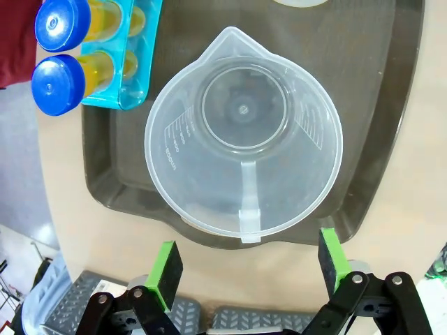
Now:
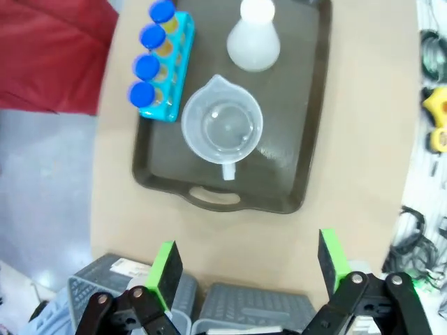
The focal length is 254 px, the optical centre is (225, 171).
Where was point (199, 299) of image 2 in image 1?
[203, 319]
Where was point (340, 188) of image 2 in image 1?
[402, 202]
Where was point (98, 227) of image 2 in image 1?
[67, 243]
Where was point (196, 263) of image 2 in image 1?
[198, 287]
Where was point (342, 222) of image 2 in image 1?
[393, 242]
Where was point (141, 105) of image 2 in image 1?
[55, 111]
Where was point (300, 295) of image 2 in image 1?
hidden
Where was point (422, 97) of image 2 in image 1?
out of view
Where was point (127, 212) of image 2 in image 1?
[98, 229]
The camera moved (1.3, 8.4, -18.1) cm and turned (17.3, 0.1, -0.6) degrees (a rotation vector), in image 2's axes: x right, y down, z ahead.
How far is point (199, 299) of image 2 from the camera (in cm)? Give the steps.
Same point in image 1: (203, 319)
Lens distortion: too large to triangulate
Depth ≈ 45.5 cm
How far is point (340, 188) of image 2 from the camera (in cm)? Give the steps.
Same point in image 1: (402, 202)
Lens distortion: too large to triangulate
Depth ≈ 41.3 cm
